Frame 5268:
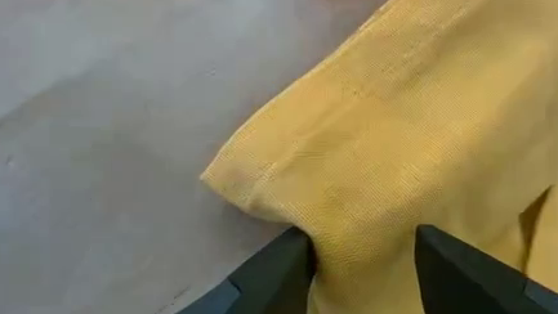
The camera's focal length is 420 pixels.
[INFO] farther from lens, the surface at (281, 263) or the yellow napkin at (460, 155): The yellow napkin at (460, 155)
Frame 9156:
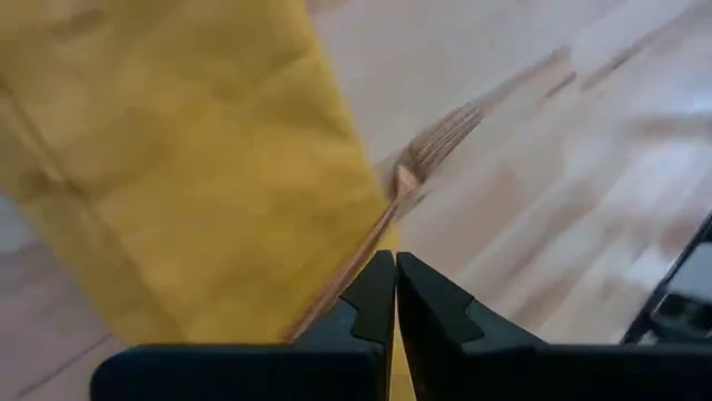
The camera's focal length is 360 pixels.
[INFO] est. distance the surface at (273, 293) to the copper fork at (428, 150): 11.4 cm
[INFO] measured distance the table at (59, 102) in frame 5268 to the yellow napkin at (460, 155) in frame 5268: 10.9 cm
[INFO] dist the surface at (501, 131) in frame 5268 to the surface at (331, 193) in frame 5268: 6.4 cm
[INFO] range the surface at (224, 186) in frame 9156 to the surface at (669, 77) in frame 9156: 41.4 cm
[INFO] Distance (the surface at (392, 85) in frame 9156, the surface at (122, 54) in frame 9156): 12.1 cm
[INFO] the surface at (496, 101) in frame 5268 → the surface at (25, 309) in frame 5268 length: 14.3 cm
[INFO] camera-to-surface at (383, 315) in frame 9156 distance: 6.5 cm
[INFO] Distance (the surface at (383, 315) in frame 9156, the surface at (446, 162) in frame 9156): 16.2 cm
